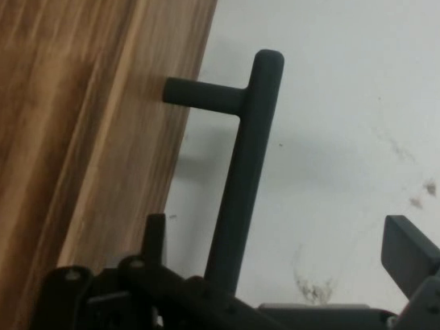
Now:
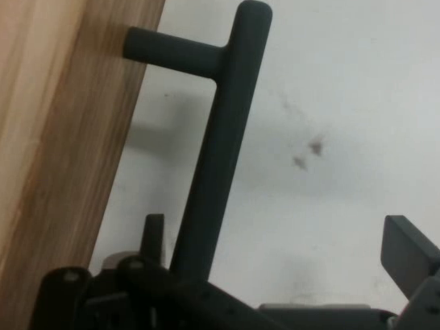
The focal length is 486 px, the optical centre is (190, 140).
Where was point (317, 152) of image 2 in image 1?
[432, 192]
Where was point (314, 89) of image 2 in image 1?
[424, 133]
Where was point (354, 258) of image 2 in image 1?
out of view
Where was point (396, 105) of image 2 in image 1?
out of view
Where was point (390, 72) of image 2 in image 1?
out of view
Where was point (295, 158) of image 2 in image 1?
[411, 199]
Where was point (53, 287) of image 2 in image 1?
on the gripper
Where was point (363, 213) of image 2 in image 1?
out of view
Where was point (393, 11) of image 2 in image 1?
out of view
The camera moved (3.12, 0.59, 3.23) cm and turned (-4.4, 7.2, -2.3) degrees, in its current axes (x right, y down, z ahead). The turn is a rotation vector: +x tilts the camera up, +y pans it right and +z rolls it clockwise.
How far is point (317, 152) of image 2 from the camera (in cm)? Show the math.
Match in image 1: (432, 192)
Lens distortion: small
Without the rotation = (432, 192) rotated by (4.4, -7.2, 2.3) degrees = (357, 161)
Shift in x = 357 - 317 = 40 px
Pixels from centre = 357 - 190 = 167 px
Depth = (focal length · move right - pixels from centre · move ahead) / shift = (486 · 3.12 - 167 · 3.23) / 40 = (1516.32 - 539.41) / 40 = 976.91 / 40 = 24.4 cm
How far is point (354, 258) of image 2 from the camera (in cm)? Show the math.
Match in image 1: out of view, so can't triangulate
Estimated depth ≈ 24.4 cm
